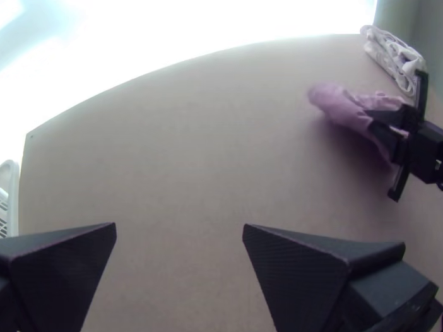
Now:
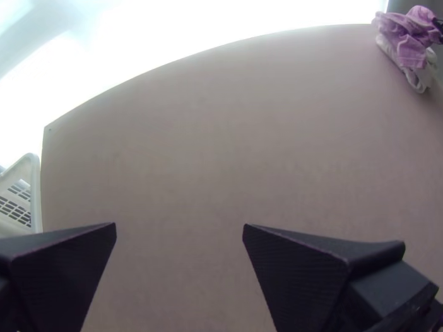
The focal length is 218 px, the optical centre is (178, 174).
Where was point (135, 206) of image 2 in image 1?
[121, 215]
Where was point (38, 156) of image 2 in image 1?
[18, 162]
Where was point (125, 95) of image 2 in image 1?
[112, 100]
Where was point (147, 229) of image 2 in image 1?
[134, 241]
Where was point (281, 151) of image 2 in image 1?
[280, 154]
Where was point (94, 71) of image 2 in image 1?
[81, 78]
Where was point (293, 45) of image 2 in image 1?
[284, 53]
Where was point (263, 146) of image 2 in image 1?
[260, 150]
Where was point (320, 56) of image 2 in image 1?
[312, 63]
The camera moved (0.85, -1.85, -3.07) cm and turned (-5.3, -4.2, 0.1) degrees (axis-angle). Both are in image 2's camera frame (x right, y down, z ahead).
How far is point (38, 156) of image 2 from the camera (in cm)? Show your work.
In image 1: (18, 162)
Lens distortion: too large to triangulate
Depth ~ 41.5 cm
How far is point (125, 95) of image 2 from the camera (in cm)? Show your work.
In image 1: (112, 100)
Lens distortion: too large to triangulate
Depth ~ 42.8 cm
